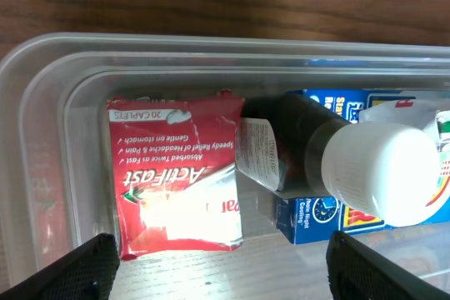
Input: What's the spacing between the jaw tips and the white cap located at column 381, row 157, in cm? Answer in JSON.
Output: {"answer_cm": 6.1}
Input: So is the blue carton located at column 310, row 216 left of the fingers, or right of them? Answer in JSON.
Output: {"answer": "right"}
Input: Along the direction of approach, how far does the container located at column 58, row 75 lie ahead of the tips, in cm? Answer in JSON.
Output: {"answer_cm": 8.3}
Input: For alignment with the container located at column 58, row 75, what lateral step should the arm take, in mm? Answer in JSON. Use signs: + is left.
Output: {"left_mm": 87}
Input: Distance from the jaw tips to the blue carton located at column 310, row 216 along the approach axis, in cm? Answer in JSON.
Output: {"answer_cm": 7.1}
